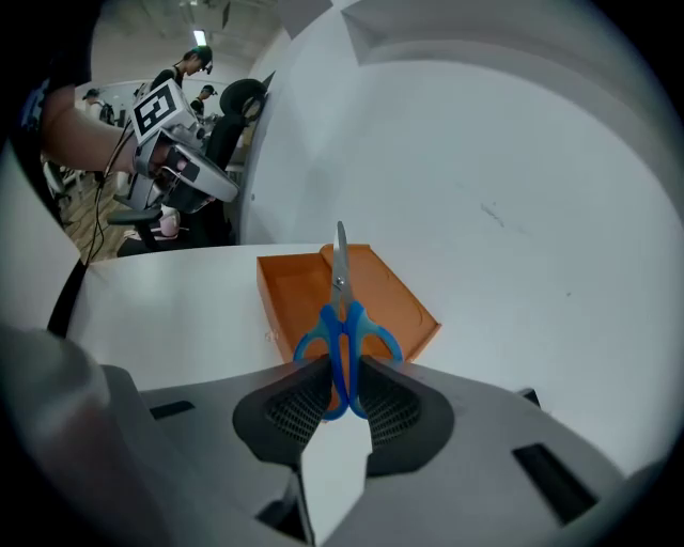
**Question:** Q: distance between pixel x=378, y=259 and the orange container at x=357, y=287?
**Answer:** roughly 14.8 centimeters

**Question:** What's the depth to the orange container at x=357, y=287?
**Answer:** roughly 30.5 centimeters

**Question:** I wonder if pixel x=378, y=259 is further away from the camera than pixel x=383, y=307.
**Answer:** yep

**Question:** If you measured straight from pixel x=239, y=160 to pixel x=295, y=141 with a ruler, what would you get?
**Answer:** roughly 60.8 centimeters

**Question:** How far is it from pixel x=383, y=307 over to pixel x=426, y=316?
**Answer:** roughly 11.6 centimeters

**Question:** I'm trying to tell which is farther from the camera, pixel x=295, y=141 or pixel x=239, y=160.
**Answer:** pixel x=239, y=160

**Question:** More than 20 centimeters between the camera and pixel x=317, y=264?
**Answer:** yep

